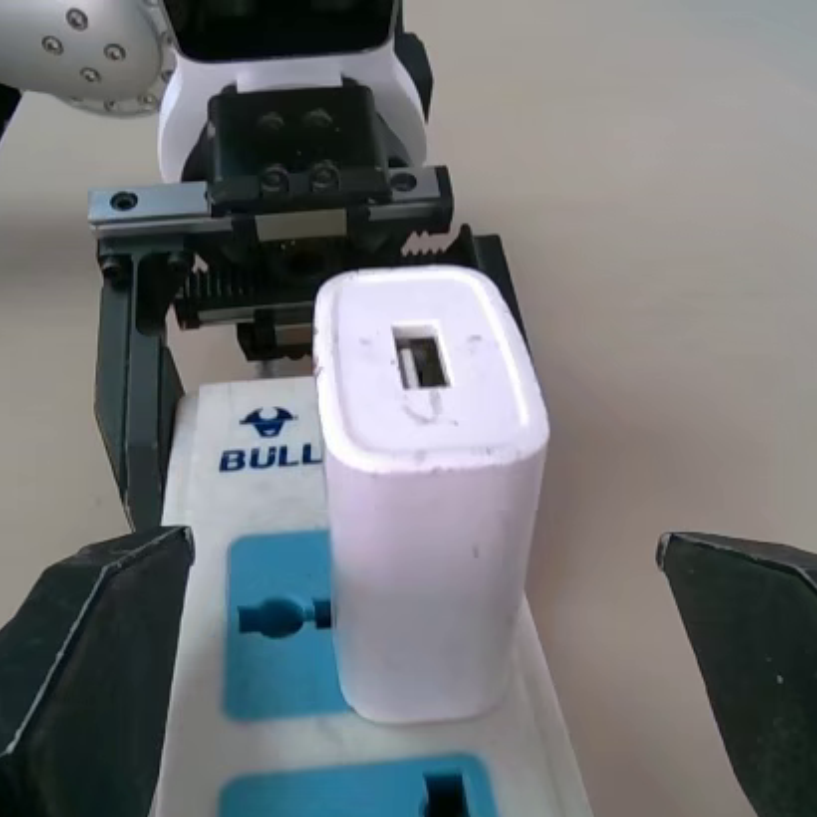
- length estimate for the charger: 6.2cm
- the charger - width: 2.5cm
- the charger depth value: 8.7cm
